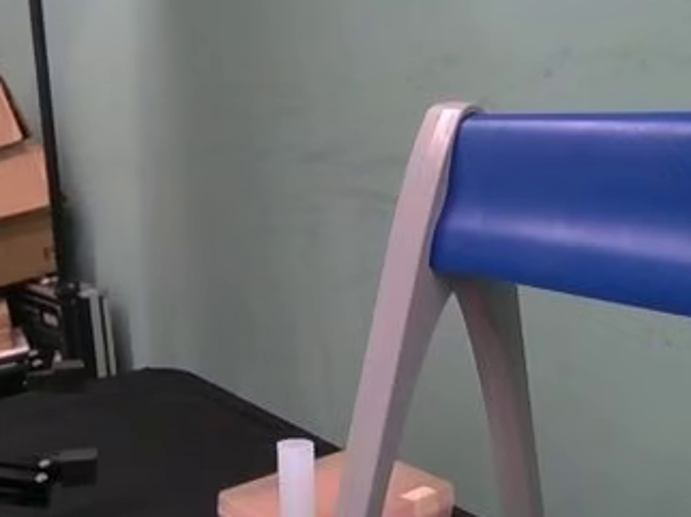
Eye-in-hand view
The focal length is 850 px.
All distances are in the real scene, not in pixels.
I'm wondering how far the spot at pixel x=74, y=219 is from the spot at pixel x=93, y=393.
roughly 1178 mm
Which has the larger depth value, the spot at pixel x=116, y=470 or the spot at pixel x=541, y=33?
the spot at pixel x=541, y=33
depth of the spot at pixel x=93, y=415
roughly 755 mm
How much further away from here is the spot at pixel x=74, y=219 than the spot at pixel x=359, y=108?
roughly 875 mm
